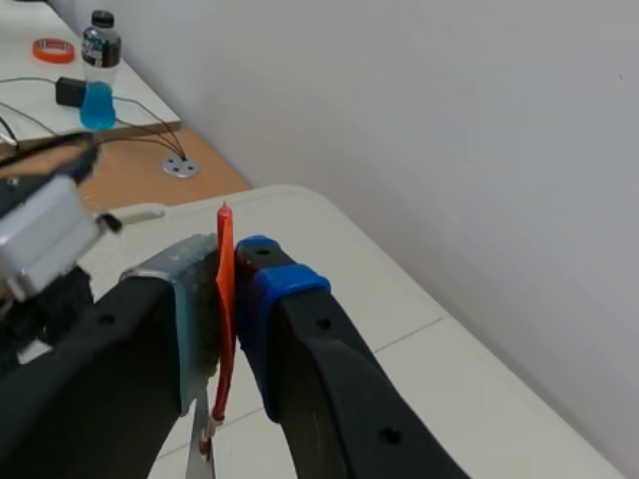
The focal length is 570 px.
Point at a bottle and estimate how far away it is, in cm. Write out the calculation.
Location: (100, 39)
Opposite edges: (99, 130), (102, 10)
Apparent size = sqrt((102 - 99)**2 + (130 - 10)**2) = 120 px
True size ~ 22.9 cm
Distance from the camera = focal length * true size / apparent size = 570 * 22.9 / 120 = 108.8 cm
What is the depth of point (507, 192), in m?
0.692
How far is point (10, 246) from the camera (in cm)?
18.3
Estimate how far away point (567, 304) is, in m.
0.667
